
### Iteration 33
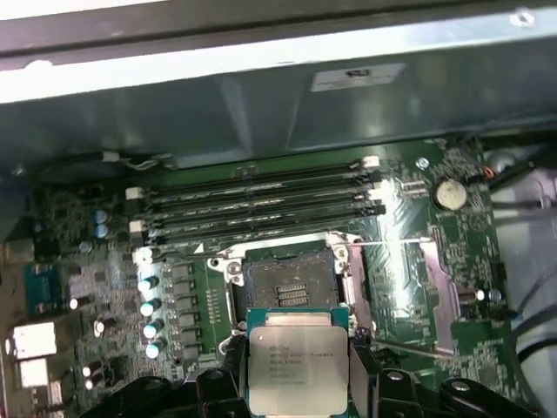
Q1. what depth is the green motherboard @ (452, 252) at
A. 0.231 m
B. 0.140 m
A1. A.


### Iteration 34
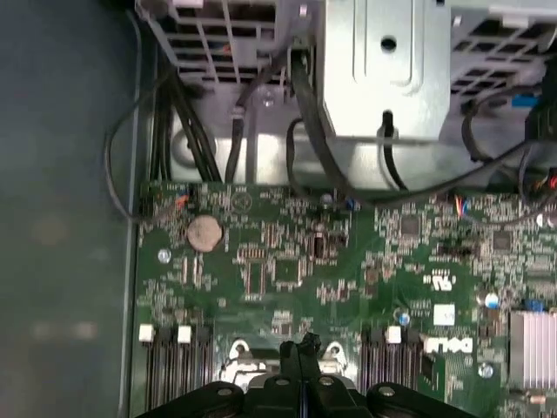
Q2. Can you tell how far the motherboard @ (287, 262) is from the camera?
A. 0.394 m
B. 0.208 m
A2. B.

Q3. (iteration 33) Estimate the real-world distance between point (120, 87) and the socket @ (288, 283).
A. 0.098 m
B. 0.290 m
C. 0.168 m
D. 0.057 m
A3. C.

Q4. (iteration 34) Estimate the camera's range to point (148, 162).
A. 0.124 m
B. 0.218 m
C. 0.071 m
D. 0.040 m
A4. B.


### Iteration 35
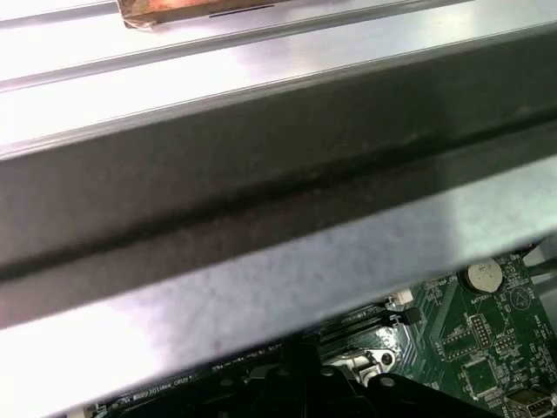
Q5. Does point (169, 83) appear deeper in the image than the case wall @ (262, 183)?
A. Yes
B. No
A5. A.


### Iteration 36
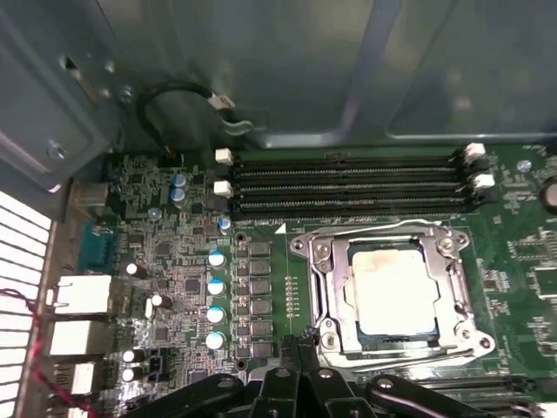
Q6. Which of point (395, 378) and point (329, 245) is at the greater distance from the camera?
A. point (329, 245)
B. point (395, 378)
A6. A.

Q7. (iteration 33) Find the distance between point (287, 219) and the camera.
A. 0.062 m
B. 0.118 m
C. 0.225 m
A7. C.

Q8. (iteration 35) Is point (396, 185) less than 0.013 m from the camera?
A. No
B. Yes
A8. A.

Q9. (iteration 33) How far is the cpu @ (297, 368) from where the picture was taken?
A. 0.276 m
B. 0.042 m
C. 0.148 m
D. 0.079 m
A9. C.

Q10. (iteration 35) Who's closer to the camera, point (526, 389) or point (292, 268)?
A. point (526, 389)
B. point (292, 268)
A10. B.

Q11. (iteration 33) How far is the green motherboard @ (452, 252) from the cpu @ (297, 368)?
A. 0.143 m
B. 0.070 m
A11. A.

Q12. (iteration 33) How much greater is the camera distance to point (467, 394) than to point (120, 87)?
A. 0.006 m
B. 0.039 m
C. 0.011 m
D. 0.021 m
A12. D.

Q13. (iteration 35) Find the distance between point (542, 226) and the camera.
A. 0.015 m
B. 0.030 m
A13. B.

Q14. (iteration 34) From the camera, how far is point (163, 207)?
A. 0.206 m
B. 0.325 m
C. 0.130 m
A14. A.

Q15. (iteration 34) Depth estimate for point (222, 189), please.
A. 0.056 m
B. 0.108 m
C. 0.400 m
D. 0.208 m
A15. D.

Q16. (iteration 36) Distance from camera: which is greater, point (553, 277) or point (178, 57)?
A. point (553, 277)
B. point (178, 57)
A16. A.

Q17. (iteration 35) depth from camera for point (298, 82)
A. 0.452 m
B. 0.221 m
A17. B.

